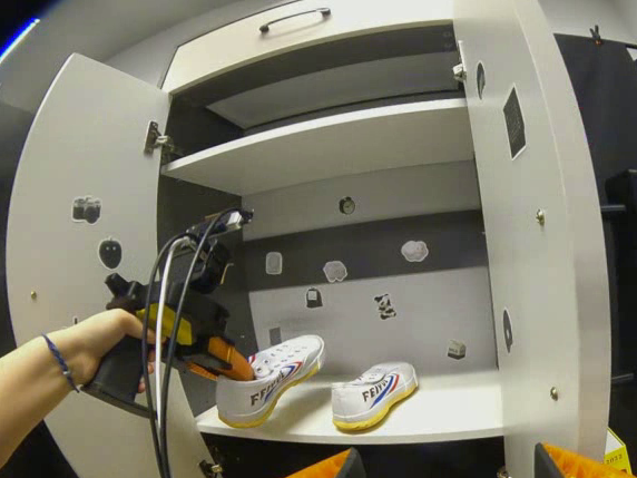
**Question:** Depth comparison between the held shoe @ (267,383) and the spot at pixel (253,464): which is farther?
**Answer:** The spot at pixel (253,464) is more distant.

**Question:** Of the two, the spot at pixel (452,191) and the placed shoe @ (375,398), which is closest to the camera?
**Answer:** The placed shoe @ (375,398) is nearer.

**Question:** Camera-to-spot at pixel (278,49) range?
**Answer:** I'd estimate 0.540 m.

